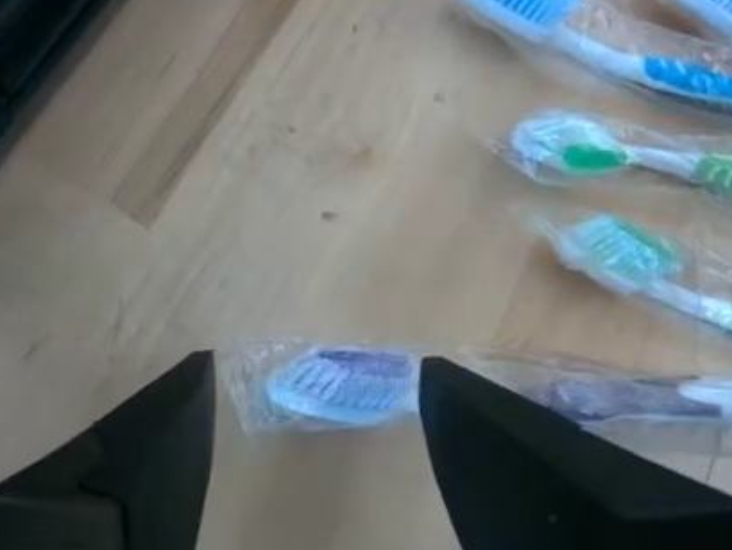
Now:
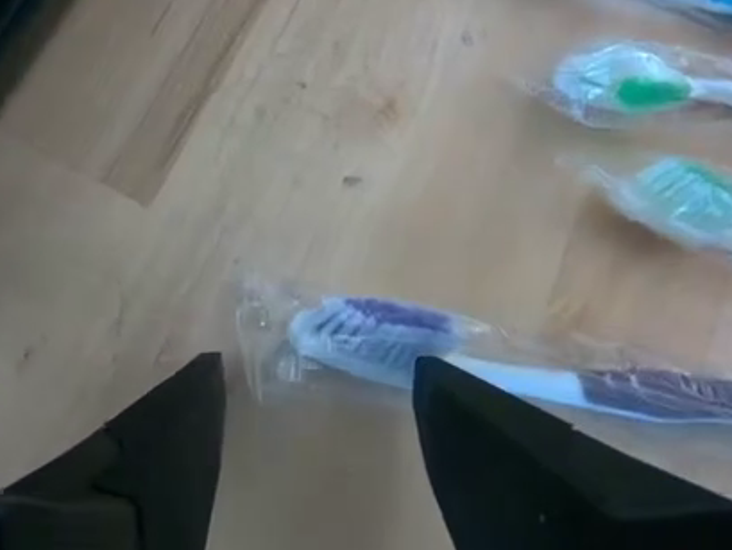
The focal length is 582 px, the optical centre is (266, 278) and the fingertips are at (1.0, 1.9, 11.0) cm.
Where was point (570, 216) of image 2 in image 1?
[520, 260]
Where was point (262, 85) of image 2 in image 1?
[255, 127]
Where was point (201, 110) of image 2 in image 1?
[200, 145]
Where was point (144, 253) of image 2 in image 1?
[141, 269]
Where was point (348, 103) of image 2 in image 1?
[329, 148]
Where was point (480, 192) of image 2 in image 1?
[434, 233]
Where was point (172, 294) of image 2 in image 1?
[164, 307]
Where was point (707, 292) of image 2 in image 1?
[636, 333]
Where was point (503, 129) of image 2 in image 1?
[466, 181]
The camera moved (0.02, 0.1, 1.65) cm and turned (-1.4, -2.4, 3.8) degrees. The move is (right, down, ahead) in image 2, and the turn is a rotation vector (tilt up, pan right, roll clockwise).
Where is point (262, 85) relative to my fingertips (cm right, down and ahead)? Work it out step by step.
Match in image 1: (255, 127)
Lens distortion: small
With the camera's turn undone = (255, 127) rotated by (1.4, 2.4, -3.8) degrees = (269, 112)
Parallax in y = 112 - 85 = 27 px
Pixels from centre = 112 - 278 = -166 px
Depth = (focal length * move down - pixels from centre * move ahead) / parallax = (582 * 0.1 - (-166) * 1.65) / 27 = (58.2 - (-273.9)) / 27 = 332.1 / 27 = 12.3 cm
Right of the camera = (x - centre x) * depth / focal length = (262 - 266) * 12.3 / 582 = -0.1 cm
Down from the camera = (y - centre y) * depth / focal length = (85 - 278) * 12.3 / 582 = -4.1 cm
From the fingertips = (right, down, depth) - fingertips = (-0.1, -4.1, 12.3) - (1.0, 1.9, 11.0) = (-1.1, -6.0, 1.3) cm
Is that point where the fingertips would close? no
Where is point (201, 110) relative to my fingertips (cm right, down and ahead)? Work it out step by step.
Match in image 1: (200, 145)
Lens distortion: small
With the camera's turn undone = (200, 145) rotated by (1.4, 2.4, -3.8) degrees = (215, 134)
Parallax in y = 134 - 110 = 24 px
Pixels from centre = 134 - 278 = -144 px
Depth = (focal length * move down - pixels from centre * move ahead) / parallax = (582 * 0.1 - (-144) * 1.65) / 24 = (58.2 - (-237.6)) / 24 = 295.8 / 24 = 12.3 cm
Right of the camera = (x - centre x) * depth / focal length = (201 - 266) * 12.3 / 582 = -1.4 cm
Down from the camera = (y - centre y) * depth / focal length = (110 - 278) * 12.3 / 582 = -3.6 cm
From the fingertips = (right, down, depth) - fingertips = (-1.4, -3.6, 12.3) - (1.0, 1.9, 11.0) = (-2.4, -5.5, 1.3) cm
Is that point where the fingertips would close? no
